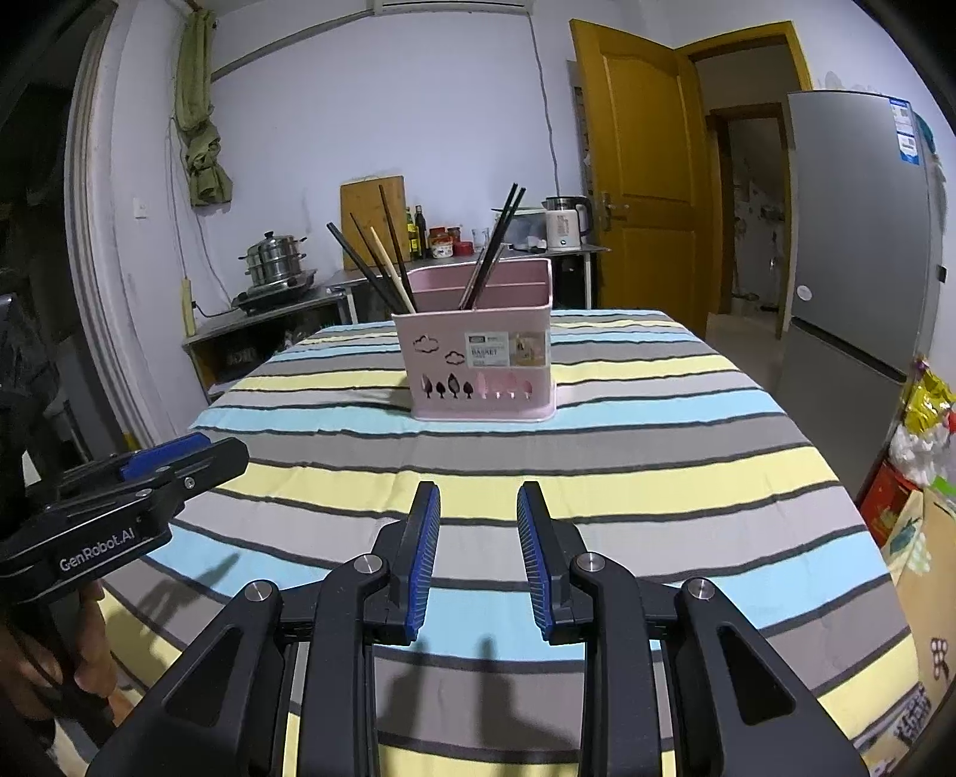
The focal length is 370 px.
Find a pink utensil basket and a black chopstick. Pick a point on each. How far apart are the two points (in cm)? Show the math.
Pink utensil basket: at (483, 363), depth ≈ 33.1 cm
Black chopstick: at (373, 279), depth ≈ 32.4 cm
Offset across the image ≈ 13.0 cm
Depth offset = 33.1 - 32.4 = 0.7 cm
Total distance = sqrt(offset across the image^2 + depth offset^2) = sqrt(13.0^2 + 0.7^2) = 13.0 cm
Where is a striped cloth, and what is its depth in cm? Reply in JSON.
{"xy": [682, 473], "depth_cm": 25.0}
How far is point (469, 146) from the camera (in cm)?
151.0
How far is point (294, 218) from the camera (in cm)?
146.8
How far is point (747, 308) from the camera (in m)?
2.791
